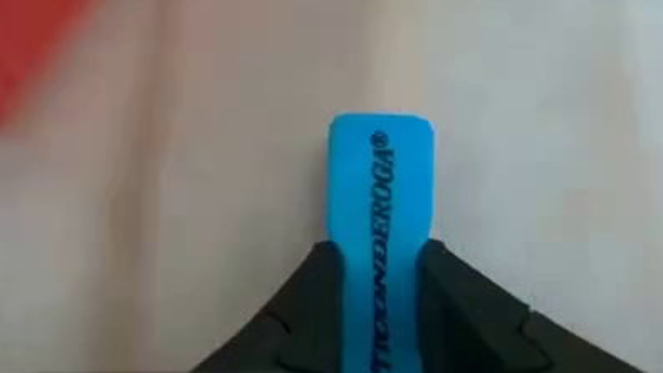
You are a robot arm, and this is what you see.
[INFO] the light-blue block at pixel (x=380, y=185) ↔ the spot at pixel (x=412, y=288) distance: 0.019 meters
[INFO] nearer item, the spot at pixel (x=611, y=98) vs the light-blue block at pixel (x=380, y=185): the light-blue block at pixel (x=380, y=185)
[INFO] the spot at pixel (x=581, y=261) camera distance: 0.120 meters
[INFO] the spot at pixel (x=455, y=29) camera depth: 0.127 meters
